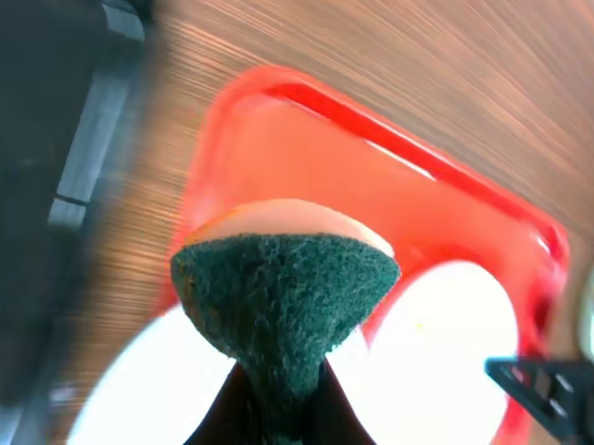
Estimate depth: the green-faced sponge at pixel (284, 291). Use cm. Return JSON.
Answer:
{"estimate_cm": 7.3}
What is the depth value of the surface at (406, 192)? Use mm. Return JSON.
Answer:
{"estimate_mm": 310}
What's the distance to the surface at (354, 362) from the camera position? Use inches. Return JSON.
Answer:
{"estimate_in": 11.7}
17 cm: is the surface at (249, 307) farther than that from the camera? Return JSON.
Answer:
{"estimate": false}
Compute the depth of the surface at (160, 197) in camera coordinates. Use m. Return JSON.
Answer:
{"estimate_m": 0.211}
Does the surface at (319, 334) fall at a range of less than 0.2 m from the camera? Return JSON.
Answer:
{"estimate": true}
